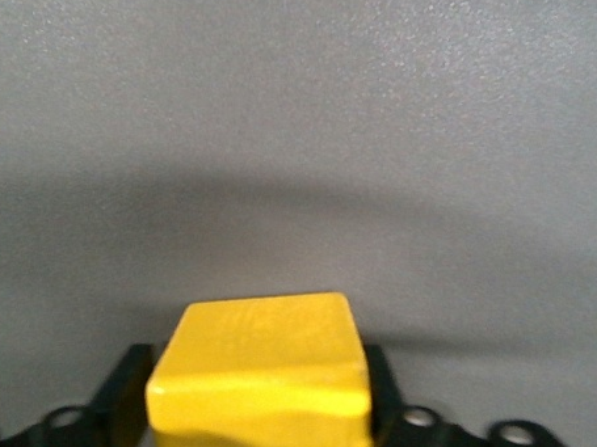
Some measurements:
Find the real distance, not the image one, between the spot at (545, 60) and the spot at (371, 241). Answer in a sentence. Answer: From the spot at (545, 60) to the spot at (371, 241) it is 7.5 cm.
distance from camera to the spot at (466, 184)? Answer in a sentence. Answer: Relative to the camera, the spot at (466, 184) sits at a depth of 15.8 cm.
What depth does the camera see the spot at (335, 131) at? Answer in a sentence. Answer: From where the picture was taken, the spot at (335, 131) is about 15.3 cm away.
